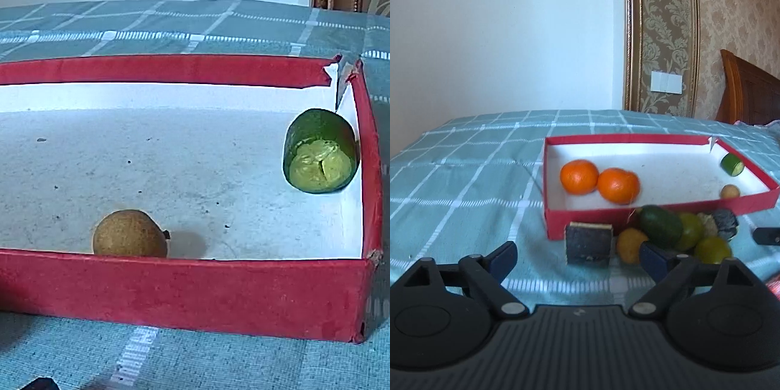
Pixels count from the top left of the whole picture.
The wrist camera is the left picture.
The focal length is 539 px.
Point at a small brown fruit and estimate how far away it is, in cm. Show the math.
Location: (129, 234)
Edges: (93, 231), (166, 234)
Span in pixels = sqrt((166 - 93)**2 + (234 - 231)**2) = 73 px
Physical span ~ 2.6 cm
Distance = focal length * physical span / span in pixels = 539 * 2.6 / 73 = 19.2 cm
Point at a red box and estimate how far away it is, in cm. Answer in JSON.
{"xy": [169, 292], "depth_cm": 16.4}
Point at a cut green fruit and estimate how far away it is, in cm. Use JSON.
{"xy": [321, 153], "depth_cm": 22.5}
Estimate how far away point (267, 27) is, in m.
0.488
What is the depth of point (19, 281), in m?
0.170
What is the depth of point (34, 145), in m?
0.287
